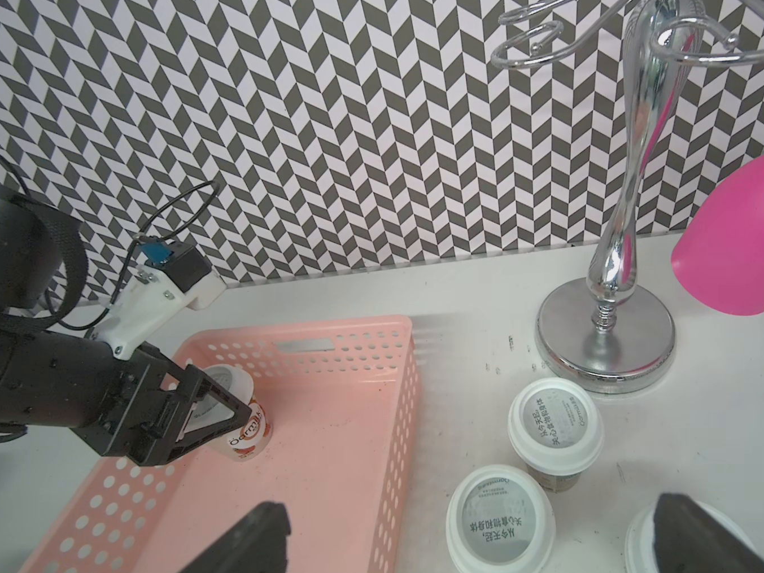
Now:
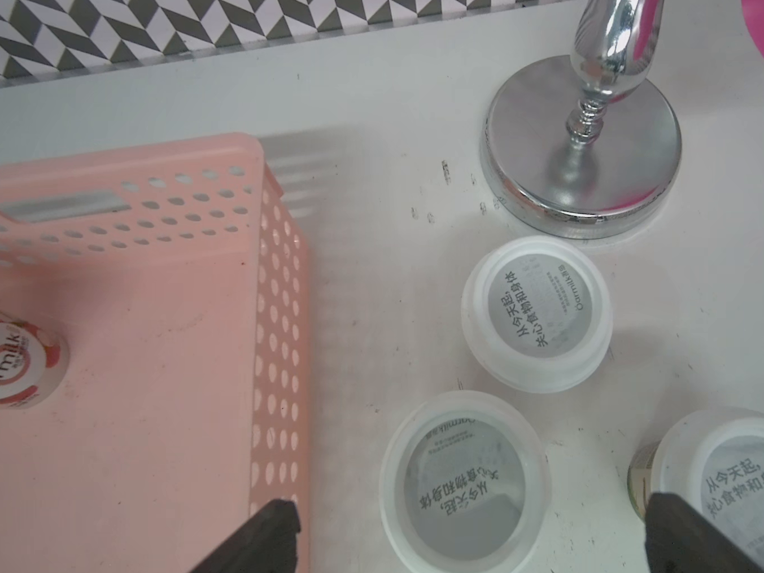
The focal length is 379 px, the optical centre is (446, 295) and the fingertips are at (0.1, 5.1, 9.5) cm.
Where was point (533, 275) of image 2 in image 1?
[553, 401]
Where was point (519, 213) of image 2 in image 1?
[558, 372]
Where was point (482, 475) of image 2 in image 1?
[511, 523]
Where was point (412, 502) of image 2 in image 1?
[465, 523]
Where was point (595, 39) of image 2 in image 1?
[599, 271]
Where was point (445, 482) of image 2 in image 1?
[487, 519]
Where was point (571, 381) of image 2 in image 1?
[573, 467]
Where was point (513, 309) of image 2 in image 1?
[539, 420]
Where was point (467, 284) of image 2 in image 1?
[512, 404]
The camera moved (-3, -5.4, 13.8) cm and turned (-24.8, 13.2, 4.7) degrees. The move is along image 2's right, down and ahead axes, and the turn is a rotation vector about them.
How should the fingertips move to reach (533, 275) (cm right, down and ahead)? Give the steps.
In image 1: (553, 401)
Lens distortion: small
Without the rotation = (553, 401) rotated by (24.8, -13.2, -4.7) degrees = (462, 227)
Disparity in x = 462 - 533 = -71 px
Pixels from centre = 462 - 446 = 16 px
Depth = (focal length · move right - pixels from centre · move ahead) / disparity = (379 · (-3) - 16 · 13.8) / (-71) = (-1137 - 220.8) / (-71) = -1357.8 / (-71) = 19.1 cm
Right of the camera = (x - centre x) · depth / focal length = (533 - 446) · 19.1 / 379 = 4.4 cm
Down from the camera = (y - centre y) · depth / focal length = (275 - 295) · 19.1 / 379 = -1.0 cm
Offset = (right, down, depth) - fingertips = (4.4, -1.0, 19.1) - (0.1, 5.1, 9.5) = (4.3, -6.1, 9.6) cm
Would the fingertips close on that exact spot? no
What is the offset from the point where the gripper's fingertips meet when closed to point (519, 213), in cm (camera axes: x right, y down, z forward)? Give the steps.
In image 1: (558, 372)
Lens distortion: small
Without the rotation = (558, 372) rotated by (24.8, -13.2, -4.7) degrees = (466, 199)
Disparity in x = 466 - 519 = -53 px
Pixels from centre = 466 - 446 = 20 px
Depth = (focal length · move right - pixels from centre · move ahead) / disparity = (379 · (-3) - 20 · 13.8) / (-53) = (-1137 - 276) / (-53) = -1413 / (-53) = 26.7 cm
Right of the camera ≈ 5.1 cm
Down from the camera ≈ -5.4 cm
Offset = (right, down, depth) - fingertips = (5.1, -5.4, 26.7) - (0.1, 5.1, 9.5) = (5.0, -10.5, 17.2) cm
Would the fingertips close on that exact spot? no
